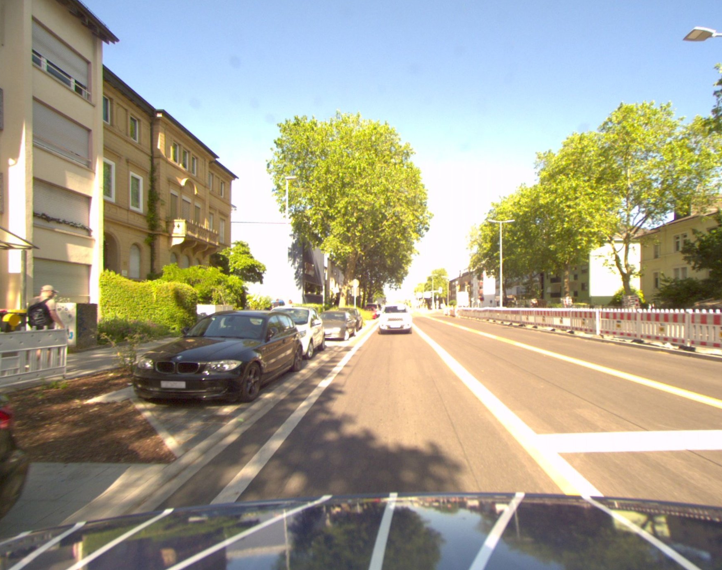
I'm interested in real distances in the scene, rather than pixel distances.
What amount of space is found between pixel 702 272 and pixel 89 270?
153ft

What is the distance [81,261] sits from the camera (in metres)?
16.2

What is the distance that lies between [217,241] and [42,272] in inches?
489

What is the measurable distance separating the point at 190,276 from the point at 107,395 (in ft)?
51.6

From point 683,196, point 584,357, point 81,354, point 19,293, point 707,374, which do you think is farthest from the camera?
point 683,196

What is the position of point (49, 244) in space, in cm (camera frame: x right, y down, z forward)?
(-1121, -141, 1484)

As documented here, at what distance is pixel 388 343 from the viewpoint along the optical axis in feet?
52.4

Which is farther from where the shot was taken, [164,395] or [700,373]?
[700,373]

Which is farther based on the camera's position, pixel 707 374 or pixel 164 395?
pixel 707 374

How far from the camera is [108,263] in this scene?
1949cm

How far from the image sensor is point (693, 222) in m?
34.3

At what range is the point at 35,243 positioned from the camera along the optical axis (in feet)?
47.0

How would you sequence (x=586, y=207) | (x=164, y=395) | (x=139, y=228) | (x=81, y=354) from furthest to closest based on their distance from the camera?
(x=586, y=207)
(x=139, y=228)
(x=81, y=354)
(x=164, y=395)

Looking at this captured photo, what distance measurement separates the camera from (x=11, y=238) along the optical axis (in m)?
11.8

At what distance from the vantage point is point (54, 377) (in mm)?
7498

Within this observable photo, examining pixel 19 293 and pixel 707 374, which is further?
pixel 19 293

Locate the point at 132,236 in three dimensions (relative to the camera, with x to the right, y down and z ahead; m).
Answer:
(-11.54, -2.40, 20.52)

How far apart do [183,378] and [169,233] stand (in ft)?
64.2

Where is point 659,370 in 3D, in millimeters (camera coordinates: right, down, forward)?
(6961, 1988, 7987)

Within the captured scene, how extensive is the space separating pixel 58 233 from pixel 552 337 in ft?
67.5

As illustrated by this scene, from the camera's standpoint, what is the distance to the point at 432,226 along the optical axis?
38.3m

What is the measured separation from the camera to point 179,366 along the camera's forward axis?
5.44 metres

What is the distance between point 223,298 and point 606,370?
2202cm
